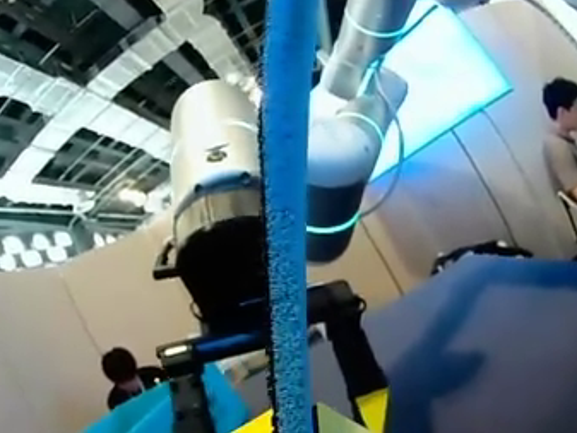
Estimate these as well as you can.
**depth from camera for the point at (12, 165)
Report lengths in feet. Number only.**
14.4

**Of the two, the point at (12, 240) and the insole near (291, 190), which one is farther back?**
point at (12, 240)

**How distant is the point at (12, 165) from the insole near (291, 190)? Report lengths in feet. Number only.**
20.1

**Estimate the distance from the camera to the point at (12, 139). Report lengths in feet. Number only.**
14.4

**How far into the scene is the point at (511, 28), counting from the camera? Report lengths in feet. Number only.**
6.1

